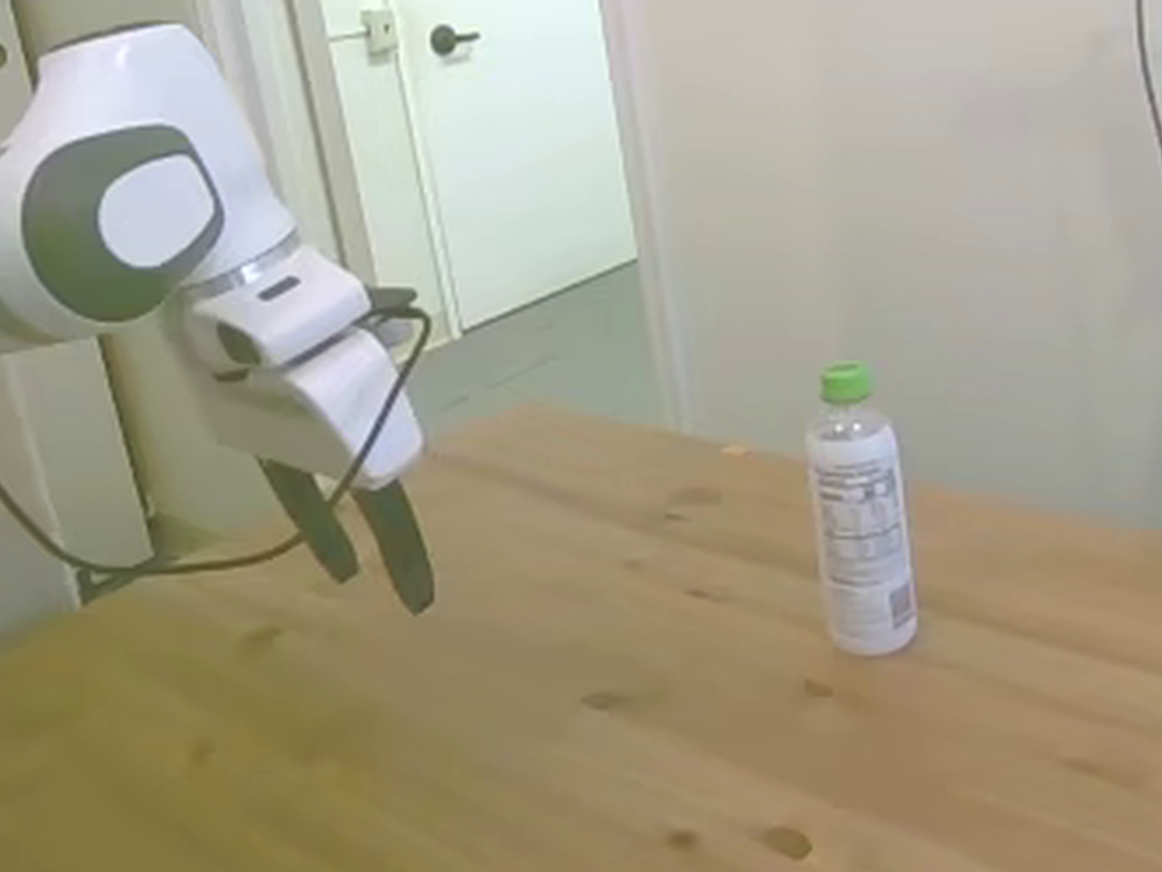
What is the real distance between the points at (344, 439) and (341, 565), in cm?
18.4
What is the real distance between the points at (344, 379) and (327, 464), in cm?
6.3
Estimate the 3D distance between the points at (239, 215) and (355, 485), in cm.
15.6
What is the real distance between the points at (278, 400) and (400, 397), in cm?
8.1
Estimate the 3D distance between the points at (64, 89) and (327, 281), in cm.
15.4
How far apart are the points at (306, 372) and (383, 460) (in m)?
0.060
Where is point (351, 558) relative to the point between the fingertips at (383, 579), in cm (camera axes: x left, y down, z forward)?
2.7, -0.6, 3.0
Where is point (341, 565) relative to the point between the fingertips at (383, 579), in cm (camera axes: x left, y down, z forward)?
3.2, -0.2, 2.6
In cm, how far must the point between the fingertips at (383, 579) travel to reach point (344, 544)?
4.3
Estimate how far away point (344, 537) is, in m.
0.845
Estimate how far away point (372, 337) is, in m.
0.712
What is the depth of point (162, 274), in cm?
63.9
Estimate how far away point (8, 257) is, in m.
0.603
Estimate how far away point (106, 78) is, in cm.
66.4
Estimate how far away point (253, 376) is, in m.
0.714
